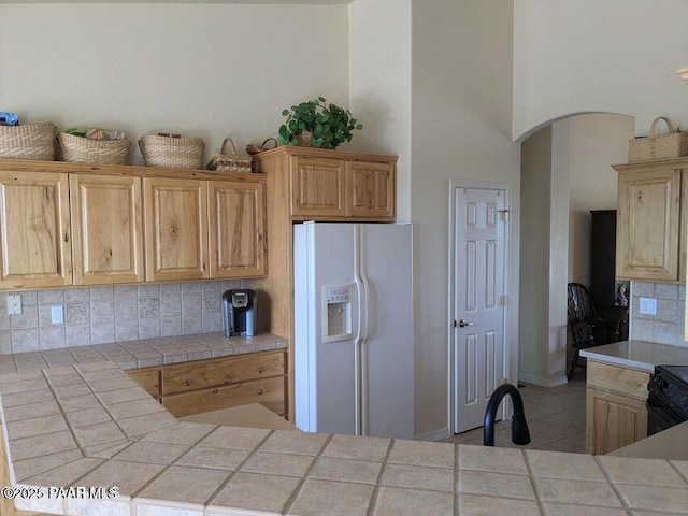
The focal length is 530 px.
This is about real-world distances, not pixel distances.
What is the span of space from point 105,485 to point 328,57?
13.1 ft

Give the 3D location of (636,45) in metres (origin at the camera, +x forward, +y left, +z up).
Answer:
(3.65, -2.01, 1.46)

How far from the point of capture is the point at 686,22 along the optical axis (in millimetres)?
3389

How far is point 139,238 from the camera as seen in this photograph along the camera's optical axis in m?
3.39

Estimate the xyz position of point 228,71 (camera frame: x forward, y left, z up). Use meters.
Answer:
(4.01, 0.87, 1.41)

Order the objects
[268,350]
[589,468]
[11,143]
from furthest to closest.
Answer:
1. [268,350]
2. [11,143]
3. [589,468]

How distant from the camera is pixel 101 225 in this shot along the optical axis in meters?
3.27

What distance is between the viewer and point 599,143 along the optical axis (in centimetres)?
638

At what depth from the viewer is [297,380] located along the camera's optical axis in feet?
12.0

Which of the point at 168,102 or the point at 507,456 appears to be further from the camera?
the point at 168,102

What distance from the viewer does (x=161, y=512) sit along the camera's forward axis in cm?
93

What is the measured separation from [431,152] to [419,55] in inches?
28.2

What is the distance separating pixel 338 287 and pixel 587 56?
2.56 m

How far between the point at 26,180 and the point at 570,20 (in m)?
3.95

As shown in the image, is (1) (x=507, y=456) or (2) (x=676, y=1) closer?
(1) (x=507, y=456)

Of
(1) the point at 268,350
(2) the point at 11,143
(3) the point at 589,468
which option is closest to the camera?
(3) the point at 589,468

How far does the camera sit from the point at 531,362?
573 centimetres

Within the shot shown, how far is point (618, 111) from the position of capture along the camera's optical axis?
379 centimetres

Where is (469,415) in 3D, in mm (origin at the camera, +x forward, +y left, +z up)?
(4344, -1024, -1288)

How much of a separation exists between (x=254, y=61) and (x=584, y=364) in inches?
183

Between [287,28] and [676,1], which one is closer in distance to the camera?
[676,1]

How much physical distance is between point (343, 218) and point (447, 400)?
5.51ft

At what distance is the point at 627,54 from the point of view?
372cm
